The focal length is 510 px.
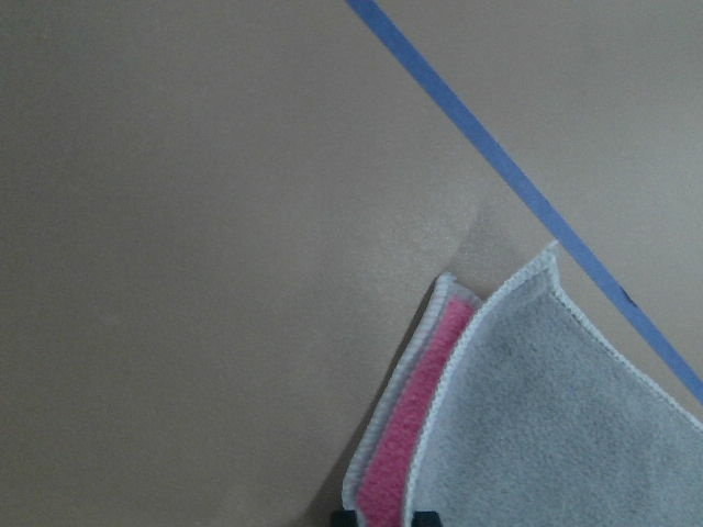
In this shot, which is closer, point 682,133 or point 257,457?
point 257,457

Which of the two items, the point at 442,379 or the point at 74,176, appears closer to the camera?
the point at 74,176

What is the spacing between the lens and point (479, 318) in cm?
18.4

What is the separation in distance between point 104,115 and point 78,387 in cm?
7.5

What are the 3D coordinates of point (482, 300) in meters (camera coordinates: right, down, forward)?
(0.050, 0.013, 0.195)

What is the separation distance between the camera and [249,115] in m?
0.16

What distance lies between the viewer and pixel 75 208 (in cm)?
13.7

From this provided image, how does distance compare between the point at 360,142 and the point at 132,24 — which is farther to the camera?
the point at 360,142

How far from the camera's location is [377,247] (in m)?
0.18

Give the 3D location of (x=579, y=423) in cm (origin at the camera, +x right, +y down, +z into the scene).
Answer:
(9.2, 6.3, 20.5)

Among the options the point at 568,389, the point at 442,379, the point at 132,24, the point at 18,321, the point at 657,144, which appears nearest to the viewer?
the point at 18,321

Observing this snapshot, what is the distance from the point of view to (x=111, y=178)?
14.2 centimetres

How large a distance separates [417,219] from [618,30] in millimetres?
164

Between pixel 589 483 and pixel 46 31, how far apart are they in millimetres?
244

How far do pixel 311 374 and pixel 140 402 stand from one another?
0.05 meters

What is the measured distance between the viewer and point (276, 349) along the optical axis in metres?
0.16

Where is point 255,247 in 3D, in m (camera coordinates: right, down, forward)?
(-0.030, -0.006, 0.158)

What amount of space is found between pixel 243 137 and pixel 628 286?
0.18m

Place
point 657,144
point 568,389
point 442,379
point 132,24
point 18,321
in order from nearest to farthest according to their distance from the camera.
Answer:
point 18,321
point 132,24
point 442,379
point 568,389
point 657,144

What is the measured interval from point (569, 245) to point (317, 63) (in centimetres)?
13.0

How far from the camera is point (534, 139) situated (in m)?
0.22

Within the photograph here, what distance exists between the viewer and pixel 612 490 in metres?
0.21

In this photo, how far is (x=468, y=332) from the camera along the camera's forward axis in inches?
7.17
